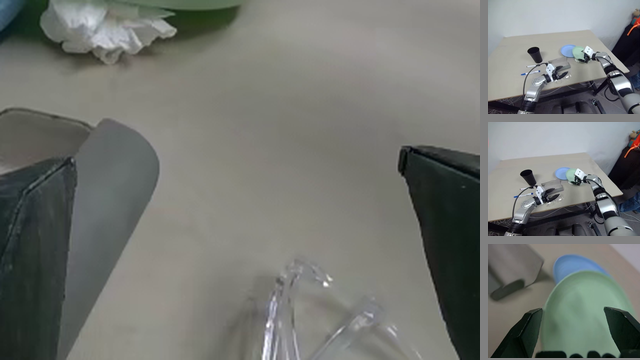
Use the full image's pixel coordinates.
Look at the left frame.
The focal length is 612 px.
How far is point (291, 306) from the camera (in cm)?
16.7
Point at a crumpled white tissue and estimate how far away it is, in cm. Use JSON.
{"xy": [104, 23], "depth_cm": 26.9}
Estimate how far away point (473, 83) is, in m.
0.26
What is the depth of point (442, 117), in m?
0.24
